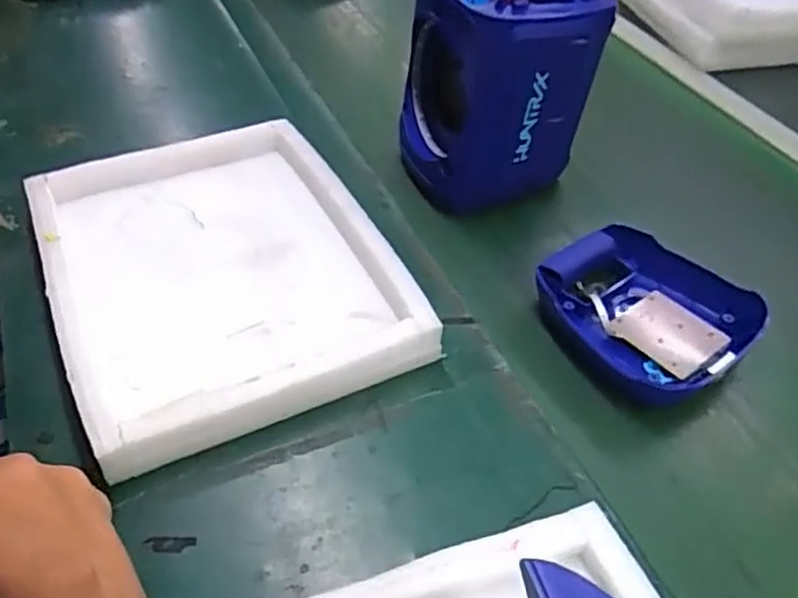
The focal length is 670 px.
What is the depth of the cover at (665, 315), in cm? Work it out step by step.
Edge pixels: (542, 261), (734, 365)
True size ≈ 20.3 cm
Apparent size = √((734 - 542)² + (365 - 261)²) = 218 px
Distance from the camera = focal length · true size / apparent size = 670 · 20.3 / 218 = 62.4 cm
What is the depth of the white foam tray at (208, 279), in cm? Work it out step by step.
Edge pixels: (65, 376), (394, 250)
True size ≈ 32.7 cm
Apparent size = √((394 - 65)² + (376 - 250)²) = 352 px
Distance from the camera = focal length · true size / apparent size = 670 · 32.7 / 352 = 62.2 cm
